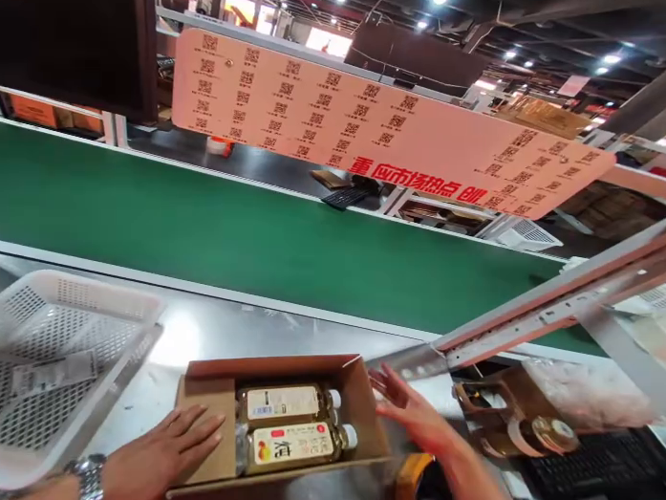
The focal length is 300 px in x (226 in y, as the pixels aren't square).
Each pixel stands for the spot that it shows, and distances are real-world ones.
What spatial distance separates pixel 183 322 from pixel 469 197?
75.2 centimetres

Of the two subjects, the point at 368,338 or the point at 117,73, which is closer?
the point at 117,73

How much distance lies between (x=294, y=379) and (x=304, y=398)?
42mm

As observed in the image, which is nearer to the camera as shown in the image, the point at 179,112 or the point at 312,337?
the point at 179,112

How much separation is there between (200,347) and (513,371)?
0.954 m

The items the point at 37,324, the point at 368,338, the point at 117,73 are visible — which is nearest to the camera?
the point at 117,73

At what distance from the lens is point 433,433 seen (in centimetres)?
50.1

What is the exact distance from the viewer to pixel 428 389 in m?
0.932

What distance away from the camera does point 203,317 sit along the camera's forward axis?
79.0 centimetres

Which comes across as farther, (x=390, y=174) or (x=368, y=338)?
(x=368, y=338)

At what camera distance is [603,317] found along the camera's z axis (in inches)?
26.86

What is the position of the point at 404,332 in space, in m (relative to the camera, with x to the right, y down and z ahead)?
(0.223, 0.348, 1.049)

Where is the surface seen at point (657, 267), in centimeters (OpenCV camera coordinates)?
(58.6, 3.7, 63.5)

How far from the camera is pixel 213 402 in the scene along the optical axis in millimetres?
500

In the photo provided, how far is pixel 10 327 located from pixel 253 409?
610 millimetres

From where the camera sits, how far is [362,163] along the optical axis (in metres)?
0.448

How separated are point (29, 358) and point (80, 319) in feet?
0.444

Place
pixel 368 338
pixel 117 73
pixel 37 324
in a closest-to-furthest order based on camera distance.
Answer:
pixel 117 73 < pixel 37 324 < pixel 368 338

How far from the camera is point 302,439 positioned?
51.2 centimetres

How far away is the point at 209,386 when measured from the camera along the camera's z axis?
1.677 feet

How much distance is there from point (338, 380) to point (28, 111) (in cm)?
213.5

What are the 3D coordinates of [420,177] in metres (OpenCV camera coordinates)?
(0.131, -0.149, 0.471)

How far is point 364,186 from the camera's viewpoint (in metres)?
1.946
